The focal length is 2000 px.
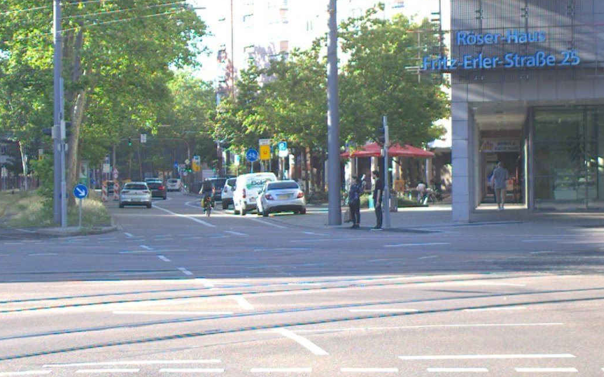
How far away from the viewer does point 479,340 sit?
61.4 feet

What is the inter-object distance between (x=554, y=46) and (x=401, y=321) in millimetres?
43274

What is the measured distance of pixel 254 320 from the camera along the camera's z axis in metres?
21.6

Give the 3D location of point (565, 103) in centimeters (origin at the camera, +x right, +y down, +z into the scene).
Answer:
(902, -289, 6874)

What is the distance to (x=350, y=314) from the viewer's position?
22.7 metres

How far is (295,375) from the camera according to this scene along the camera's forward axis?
15.8 m

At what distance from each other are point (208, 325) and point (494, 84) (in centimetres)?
4442

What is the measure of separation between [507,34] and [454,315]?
41.6 m

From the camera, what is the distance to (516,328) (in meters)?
20.0

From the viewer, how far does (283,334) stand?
65.6 ft

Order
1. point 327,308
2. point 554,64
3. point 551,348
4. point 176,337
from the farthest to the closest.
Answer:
point 554,64 → point 327,308 → point 176,337 → point 551,348

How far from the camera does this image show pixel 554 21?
210ft

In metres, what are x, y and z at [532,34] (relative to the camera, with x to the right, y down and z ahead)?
(7.20, -4.80, 62.67)

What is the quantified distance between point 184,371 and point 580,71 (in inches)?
1922

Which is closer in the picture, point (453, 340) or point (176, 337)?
point (453, 340)

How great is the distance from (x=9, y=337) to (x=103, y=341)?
120cm

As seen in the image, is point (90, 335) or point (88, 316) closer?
point (90, 335)

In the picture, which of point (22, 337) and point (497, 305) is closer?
point (22, 337)

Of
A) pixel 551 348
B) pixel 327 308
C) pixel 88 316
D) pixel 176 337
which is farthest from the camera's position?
pixel 327 308

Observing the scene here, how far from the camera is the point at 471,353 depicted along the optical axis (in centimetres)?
1758

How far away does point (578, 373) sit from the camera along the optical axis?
16.0 m

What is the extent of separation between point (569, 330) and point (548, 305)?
4140 millimetres

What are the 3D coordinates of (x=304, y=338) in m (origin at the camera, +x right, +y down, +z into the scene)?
(0.02, 1.45, 19.32)
